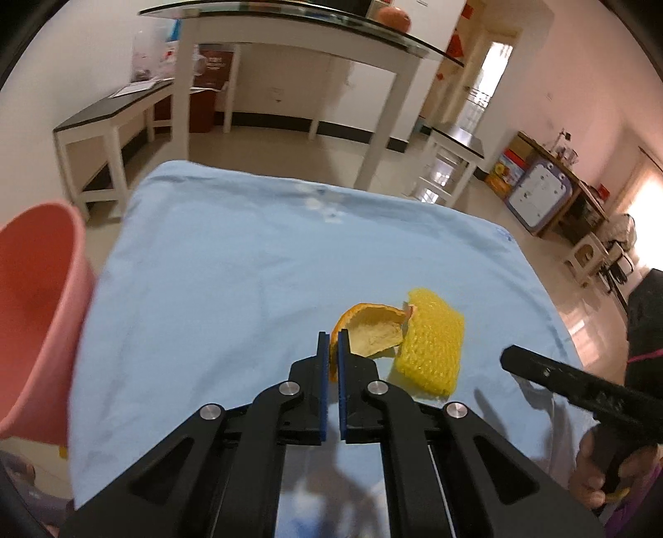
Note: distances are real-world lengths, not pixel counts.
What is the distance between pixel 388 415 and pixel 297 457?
8.2cm

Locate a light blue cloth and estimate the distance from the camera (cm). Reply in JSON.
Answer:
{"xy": [249, 269], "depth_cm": 18.4}

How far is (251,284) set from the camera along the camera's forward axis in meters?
0.176

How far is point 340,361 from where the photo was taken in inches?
3.74

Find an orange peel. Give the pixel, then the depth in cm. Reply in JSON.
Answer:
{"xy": [373, 331], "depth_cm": 15.8}

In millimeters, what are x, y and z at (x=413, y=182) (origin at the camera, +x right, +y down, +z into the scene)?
(469, -520, 1354)

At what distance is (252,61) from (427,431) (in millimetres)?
1897

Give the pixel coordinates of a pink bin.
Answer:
(37, 315)

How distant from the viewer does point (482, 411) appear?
150 millimetres

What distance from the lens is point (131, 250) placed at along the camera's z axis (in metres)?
0.152

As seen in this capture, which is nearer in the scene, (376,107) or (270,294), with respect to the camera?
(270,294)

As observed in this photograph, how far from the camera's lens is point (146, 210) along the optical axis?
176 millimetres

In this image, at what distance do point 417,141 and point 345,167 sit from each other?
146.2 centimetres

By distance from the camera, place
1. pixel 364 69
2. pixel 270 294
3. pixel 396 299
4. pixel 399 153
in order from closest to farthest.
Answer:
pixel 270 294, pixel 396 299, pixel 364 69, pixel 399 153

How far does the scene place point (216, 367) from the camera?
0.432 ft

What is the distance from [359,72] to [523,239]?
1.824 metres

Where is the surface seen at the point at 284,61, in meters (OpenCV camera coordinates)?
(-0.315, -1.396, 1.233)

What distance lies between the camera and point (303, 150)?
1461 mm

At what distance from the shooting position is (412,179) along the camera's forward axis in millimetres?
1363

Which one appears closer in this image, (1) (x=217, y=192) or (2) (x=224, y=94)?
(1) (x=217, y=192)

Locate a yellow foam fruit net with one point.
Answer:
(431, 344)
